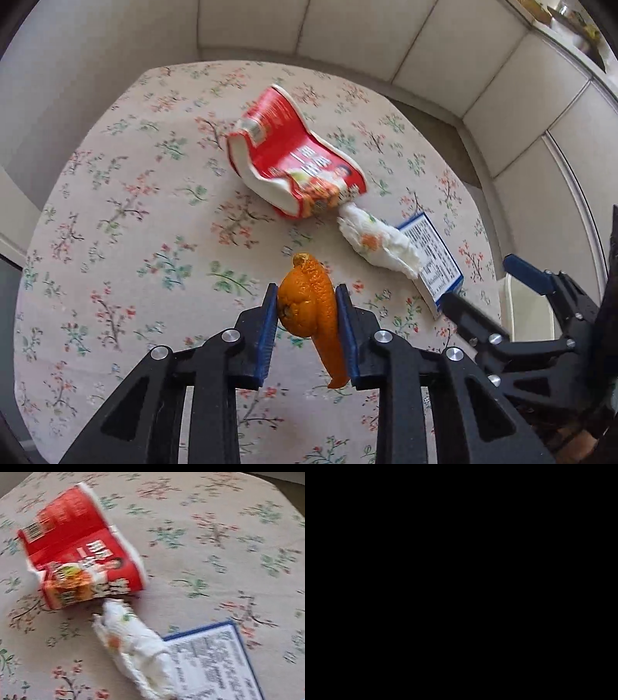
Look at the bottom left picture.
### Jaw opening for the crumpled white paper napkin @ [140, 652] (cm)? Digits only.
3.7

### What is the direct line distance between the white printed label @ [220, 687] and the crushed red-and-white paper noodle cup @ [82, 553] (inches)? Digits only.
6.6

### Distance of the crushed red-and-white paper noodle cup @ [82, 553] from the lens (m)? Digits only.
0.233

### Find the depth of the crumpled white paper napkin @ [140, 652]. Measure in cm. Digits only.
18.0

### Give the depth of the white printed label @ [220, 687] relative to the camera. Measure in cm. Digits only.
18.1

